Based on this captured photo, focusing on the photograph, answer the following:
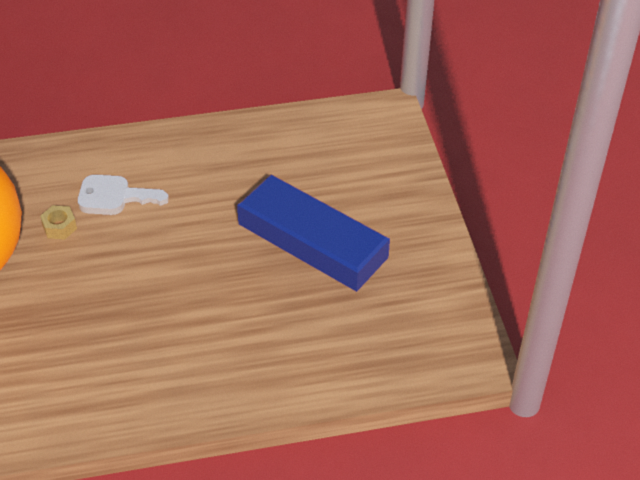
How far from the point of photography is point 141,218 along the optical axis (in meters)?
0.511

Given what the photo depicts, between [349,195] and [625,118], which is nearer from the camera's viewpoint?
[349,195]

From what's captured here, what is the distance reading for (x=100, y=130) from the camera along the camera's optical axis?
547mm

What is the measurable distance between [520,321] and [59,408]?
0.187 meters

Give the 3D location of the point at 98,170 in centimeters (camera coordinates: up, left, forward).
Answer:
(3.1, 9.8, 53.0)

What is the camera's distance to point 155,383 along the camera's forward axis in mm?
455

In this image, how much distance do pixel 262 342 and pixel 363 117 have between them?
0.137 meters

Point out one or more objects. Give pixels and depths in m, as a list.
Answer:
- block (314,232): 0.487 m

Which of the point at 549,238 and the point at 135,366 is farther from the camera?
the point at 135,366

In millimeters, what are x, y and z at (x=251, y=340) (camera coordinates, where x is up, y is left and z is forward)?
(-39, 27, 468)

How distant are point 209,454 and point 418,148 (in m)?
0.177

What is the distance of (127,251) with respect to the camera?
0.498 metres

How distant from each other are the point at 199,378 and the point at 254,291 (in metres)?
0.047

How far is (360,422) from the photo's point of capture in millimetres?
449

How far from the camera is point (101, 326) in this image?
472 mm

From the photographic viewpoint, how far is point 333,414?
446 millimetres

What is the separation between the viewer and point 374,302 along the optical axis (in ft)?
1.581

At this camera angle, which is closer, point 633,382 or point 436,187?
point 633,382
